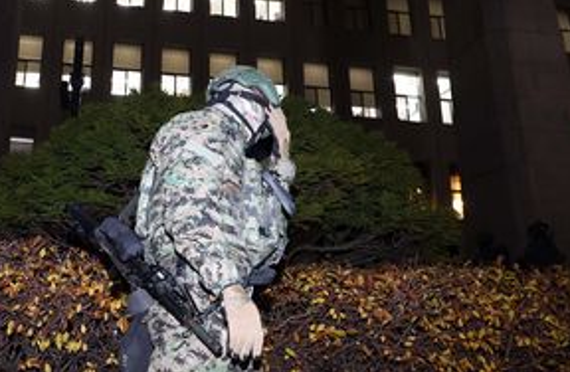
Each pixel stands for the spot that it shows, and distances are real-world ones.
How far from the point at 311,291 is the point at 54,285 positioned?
5.36ft

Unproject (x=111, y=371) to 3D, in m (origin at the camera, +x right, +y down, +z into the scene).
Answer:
(-1.09, 1.17, 3.55)

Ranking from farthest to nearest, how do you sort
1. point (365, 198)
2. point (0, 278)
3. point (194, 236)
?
point (365, 198), point (0, 278), point (194, 236)

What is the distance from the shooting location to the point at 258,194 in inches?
98.0

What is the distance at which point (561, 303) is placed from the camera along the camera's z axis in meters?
4.39

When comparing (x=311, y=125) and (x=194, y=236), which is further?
(x=311, y=125)

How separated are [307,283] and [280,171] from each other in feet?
4.49

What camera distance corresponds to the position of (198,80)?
64.9 ft

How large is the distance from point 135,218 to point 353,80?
20090 mm

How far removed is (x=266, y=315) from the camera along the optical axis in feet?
12.3

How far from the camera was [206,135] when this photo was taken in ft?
7.61

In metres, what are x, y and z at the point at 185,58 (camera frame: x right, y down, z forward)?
(-3.52, -4.35, 20.12)

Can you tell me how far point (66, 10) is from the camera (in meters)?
18.9

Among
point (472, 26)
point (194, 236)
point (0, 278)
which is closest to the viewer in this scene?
point (194, 236)

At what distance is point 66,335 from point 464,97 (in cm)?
1176

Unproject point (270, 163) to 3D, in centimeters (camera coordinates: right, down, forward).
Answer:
(-9, -10, 281)

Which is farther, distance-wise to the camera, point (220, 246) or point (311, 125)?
point (311, 125)

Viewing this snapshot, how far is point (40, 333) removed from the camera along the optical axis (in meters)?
3.37

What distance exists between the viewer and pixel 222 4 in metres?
21.2

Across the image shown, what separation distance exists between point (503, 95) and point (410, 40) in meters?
10.9

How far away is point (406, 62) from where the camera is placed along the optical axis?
22.8 metres

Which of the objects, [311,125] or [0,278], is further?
[311,125]

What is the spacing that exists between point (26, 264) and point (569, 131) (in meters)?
11.3
